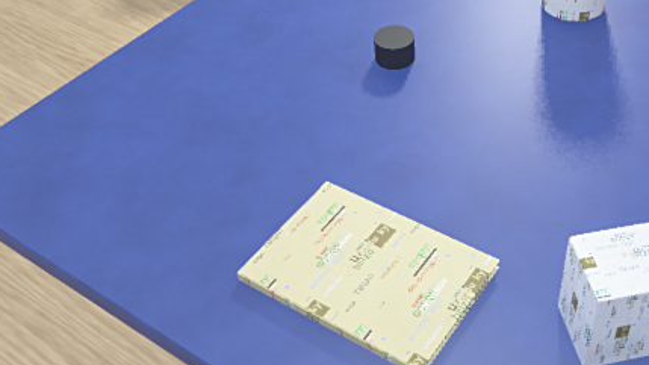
For the point at x=332, y=240 versus the cap near x=394, y=47, the deeper object is the cap near x=394, y=47.
The point at x=572, y=300 lies at roughly 63.5 cm from the camera.
The point at x=38, y=361 appears at a camera distance of 148.0 cm.
Between the point at x=106, y=226 and the point at x=457, y=333, the one that lies farther from the camera is the point at x=106, y=226.
